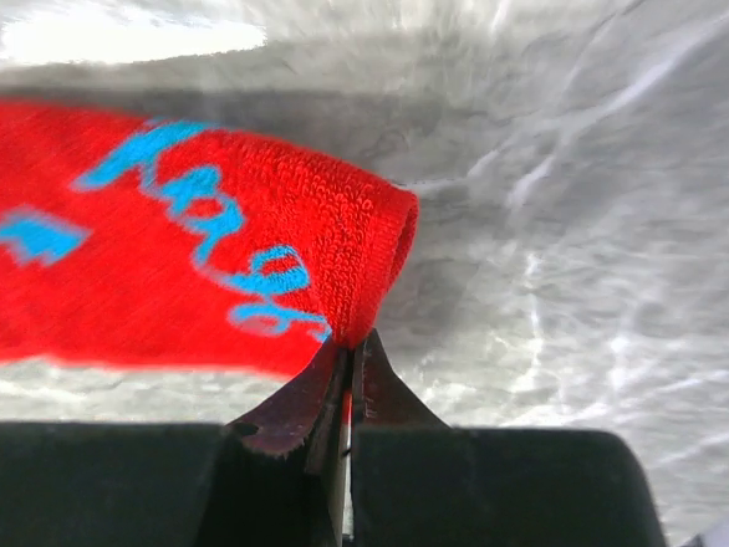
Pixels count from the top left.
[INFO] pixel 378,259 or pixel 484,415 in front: pixel 378,259
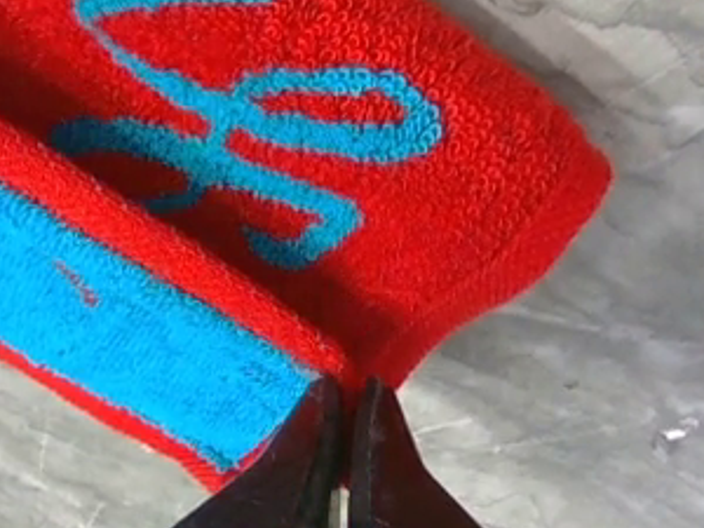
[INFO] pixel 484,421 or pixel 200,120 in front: pixel 200,120
